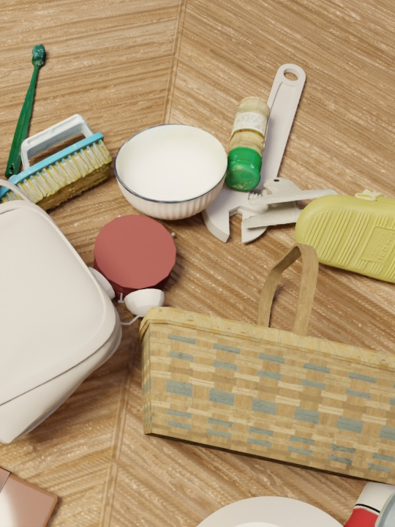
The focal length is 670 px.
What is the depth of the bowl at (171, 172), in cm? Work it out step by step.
Endpoints: (114, 170), (226, 170)
Physical size ≈ 12.0 cm
Apparent size = 226 − 114 = 112 px
Depth = focal length × physical size / apparent size = 670 × 12.0 / 112 = 71.8 cm
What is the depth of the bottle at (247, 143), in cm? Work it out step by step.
Endpoints: (252, 96), (239, 191)
Physical size ≈ 10.7 cm
Apparent size = √((252 − 239)² + (191 − 96)²) = 96 px
Depth = focal length × physical size / apparent size = 670 × 10.7 / 96 = 74.7 cm
